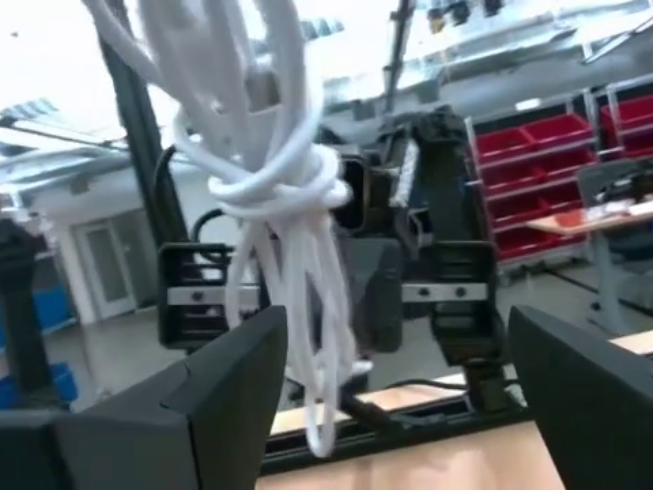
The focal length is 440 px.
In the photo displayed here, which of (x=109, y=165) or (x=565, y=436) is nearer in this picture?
(x=565, y=436)

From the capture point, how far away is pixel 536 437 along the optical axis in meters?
0.493

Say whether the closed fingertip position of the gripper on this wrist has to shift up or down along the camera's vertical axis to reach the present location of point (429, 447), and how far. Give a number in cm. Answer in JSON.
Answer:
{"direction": "down", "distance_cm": 23.2}

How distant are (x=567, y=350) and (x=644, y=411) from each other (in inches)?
0.73

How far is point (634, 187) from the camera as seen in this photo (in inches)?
84.54

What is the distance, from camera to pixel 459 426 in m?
0.540

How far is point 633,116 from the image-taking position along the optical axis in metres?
3.381

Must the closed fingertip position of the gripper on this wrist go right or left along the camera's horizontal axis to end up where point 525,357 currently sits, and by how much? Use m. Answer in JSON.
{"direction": "right", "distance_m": 0.027}

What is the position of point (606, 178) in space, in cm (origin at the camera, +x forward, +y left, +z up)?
(223.1, -148.8, 35.1)

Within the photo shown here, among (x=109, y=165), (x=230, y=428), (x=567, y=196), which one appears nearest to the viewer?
(x=230, y=428)

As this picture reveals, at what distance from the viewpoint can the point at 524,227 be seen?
348.6cm

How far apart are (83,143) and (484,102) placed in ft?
11.935

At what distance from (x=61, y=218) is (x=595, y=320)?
14.460 ft

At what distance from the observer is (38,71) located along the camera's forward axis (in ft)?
11.232

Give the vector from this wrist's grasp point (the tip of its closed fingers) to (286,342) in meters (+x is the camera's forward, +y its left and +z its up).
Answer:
(-0.004, 0.027, -0.004)

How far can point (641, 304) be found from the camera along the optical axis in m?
2.638

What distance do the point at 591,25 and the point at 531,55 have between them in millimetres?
552

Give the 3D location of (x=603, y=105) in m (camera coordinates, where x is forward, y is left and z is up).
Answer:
(3.473, -2.294, 1.155)

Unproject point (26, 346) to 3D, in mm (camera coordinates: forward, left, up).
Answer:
(643, 423, -144)

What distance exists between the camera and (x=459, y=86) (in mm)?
3905

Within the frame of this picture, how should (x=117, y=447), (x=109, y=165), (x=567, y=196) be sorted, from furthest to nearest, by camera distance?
1. (x=109, y=165)
2. (x=567, y=196)
3. (x=117, y=447)

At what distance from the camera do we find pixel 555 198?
11.239 feet

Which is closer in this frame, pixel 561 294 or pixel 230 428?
pixel 230 428

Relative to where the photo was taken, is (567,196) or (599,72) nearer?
(567,196)

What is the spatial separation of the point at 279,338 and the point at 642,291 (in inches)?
135.16

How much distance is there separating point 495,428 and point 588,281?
10.672 ft

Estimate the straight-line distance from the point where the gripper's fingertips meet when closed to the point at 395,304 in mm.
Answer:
127
